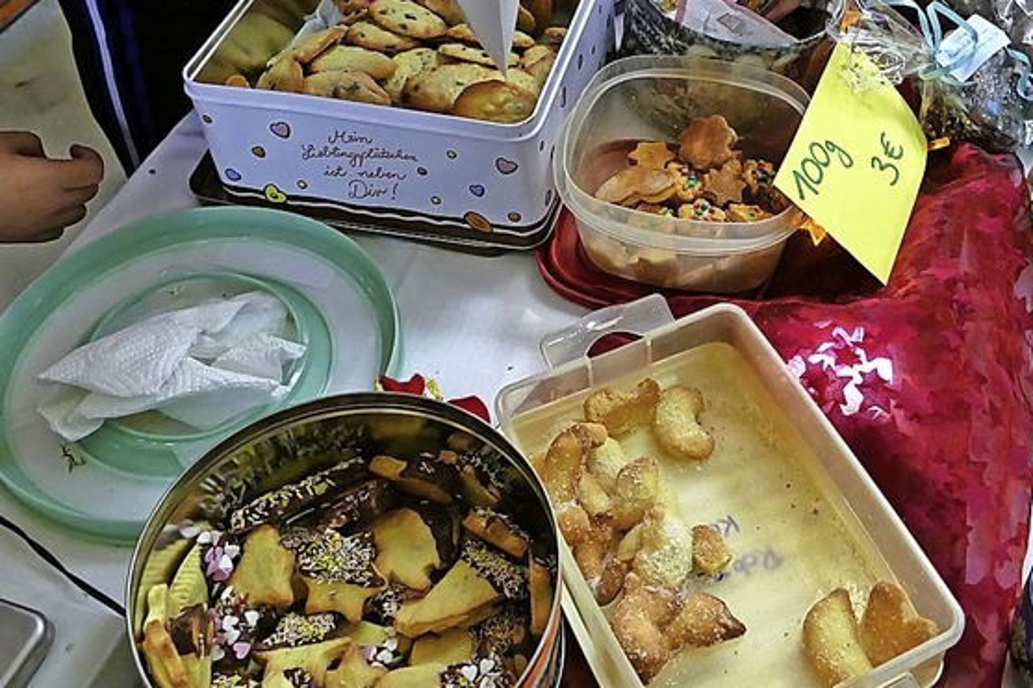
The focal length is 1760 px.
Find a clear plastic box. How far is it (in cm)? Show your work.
Position in the image: (664, 117)
Edges: (674, 288), (675, 56)
Apparent size = √((675 - 674)² + (288 - 56)²) = 232 px
Physical size ≈ 12.2 cm
Depth = focal length × physical size / apparent size = 1760 × 12.2 / 232 = 92.6 cm
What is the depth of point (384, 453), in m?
0.77
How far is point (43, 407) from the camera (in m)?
0.83
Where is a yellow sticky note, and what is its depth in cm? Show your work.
Position in the image: (857, 160)
Edges: (846, 47), (876, 277)
Apparent size = √((876 - 846)² + (277 - 47)²) = 232 px
Physical size ≈ 11.8 cm
Depth = focal length × physical size / apparent size = 1760 × 11.8 / 232 = 89.5 cm
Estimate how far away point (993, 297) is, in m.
0.85
